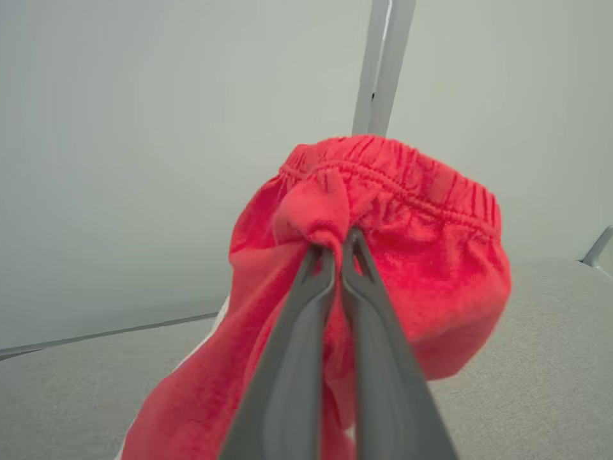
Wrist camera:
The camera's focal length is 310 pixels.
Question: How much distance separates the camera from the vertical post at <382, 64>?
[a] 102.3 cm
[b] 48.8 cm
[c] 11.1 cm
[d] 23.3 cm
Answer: [b] 48.8 cm

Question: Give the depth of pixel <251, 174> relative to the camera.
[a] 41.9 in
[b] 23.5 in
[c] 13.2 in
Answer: [b] 23.5 in

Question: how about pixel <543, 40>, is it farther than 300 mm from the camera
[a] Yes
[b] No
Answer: [a] Yes

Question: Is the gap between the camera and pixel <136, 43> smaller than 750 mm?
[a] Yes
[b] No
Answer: [a] Yes

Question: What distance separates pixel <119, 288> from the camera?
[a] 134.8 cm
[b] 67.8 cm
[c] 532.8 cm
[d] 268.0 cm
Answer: [b] 67.8 cm

